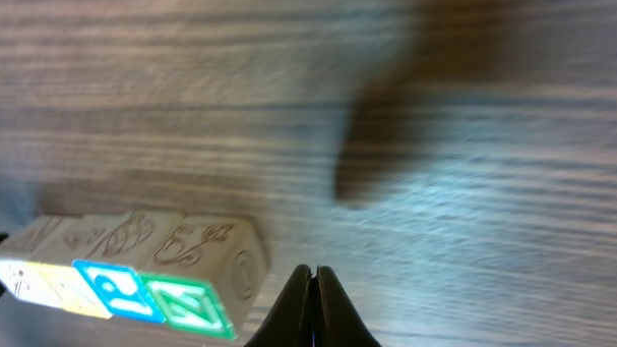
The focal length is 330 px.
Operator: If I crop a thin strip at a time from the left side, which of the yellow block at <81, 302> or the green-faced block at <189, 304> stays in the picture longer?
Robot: The green-faced block
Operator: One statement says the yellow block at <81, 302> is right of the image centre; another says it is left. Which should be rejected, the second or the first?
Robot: The first
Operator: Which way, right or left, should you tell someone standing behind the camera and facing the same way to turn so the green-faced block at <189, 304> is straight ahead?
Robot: Left
